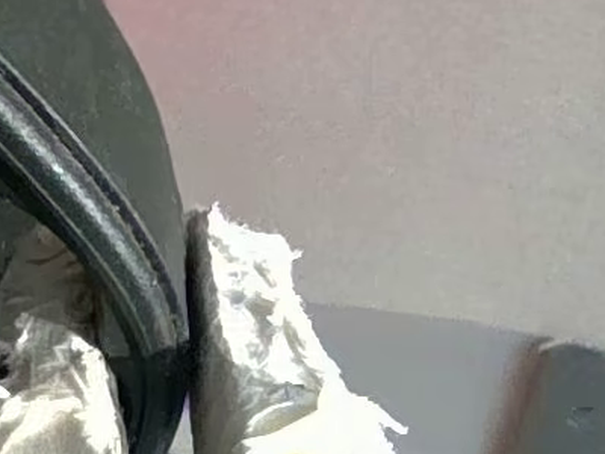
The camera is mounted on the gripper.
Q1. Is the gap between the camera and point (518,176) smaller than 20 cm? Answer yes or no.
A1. No.

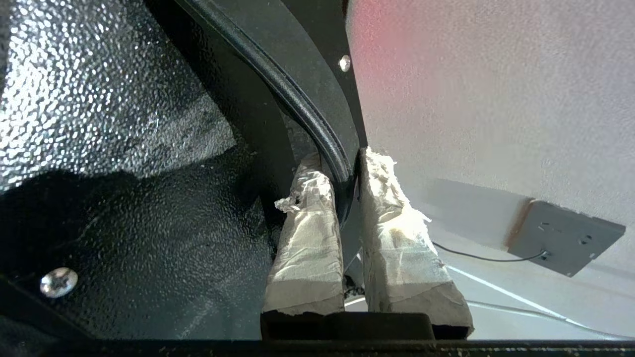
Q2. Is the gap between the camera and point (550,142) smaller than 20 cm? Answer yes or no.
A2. No.

